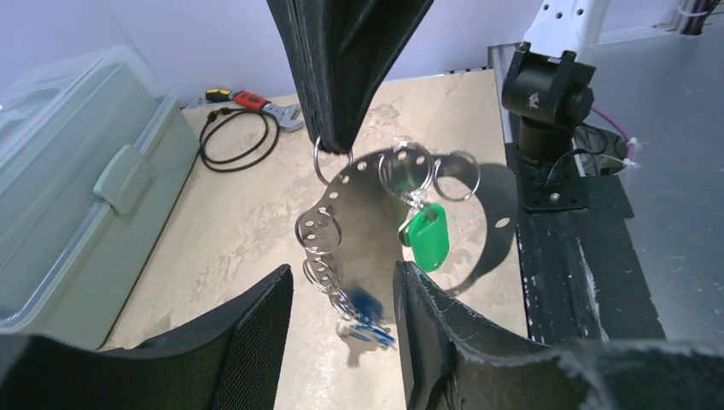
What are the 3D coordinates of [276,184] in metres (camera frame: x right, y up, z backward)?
(-0.147, 0.039, -0.591)

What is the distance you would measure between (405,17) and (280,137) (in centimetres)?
55.8

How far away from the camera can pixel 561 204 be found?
43.1cm

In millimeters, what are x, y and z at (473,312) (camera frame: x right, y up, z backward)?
(29, -28, -99)

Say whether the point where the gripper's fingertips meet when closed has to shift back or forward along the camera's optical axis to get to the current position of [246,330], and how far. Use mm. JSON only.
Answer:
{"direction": "back", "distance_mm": 55}

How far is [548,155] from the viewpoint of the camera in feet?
1.487

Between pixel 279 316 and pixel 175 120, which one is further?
pixel 175 120

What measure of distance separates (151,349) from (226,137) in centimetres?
70.9

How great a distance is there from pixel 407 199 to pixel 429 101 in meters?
0.522

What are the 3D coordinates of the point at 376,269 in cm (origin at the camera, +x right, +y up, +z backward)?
(0.4, -2.8, -17.1)

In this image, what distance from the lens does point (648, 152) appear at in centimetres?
45.3

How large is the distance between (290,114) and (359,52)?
585 mm

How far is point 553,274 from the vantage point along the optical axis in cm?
38.6

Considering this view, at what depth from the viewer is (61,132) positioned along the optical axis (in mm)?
450

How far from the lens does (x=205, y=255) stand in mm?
527

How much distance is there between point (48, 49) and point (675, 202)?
0.957 meters

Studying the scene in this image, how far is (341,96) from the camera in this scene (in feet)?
0.432

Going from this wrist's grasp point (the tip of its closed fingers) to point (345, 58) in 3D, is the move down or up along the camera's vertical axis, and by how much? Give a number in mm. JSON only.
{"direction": "up", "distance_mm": 77}

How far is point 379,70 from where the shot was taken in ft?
0.472

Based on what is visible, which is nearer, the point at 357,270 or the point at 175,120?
the point at 357,270

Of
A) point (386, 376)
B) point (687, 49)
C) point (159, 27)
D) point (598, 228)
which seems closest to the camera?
point (386, 376)

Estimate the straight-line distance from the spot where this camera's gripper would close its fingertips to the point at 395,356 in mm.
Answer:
260

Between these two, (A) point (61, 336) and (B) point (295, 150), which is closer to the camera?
(A) point (61, 336)

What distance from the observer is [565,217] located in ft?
1.391

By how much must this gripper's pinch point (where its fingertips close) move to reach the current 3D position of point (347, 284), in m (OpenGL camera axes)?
(-0.002, -0.013, -0.030)

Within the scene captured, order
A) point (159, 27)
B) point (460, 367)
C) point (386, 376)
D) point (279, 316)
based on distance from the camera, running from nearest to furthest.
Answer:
point (460, 367) < point (279, 316) < point (386, 376) < point (159, 27)

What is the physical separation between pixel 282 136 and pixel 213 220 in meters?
0.201
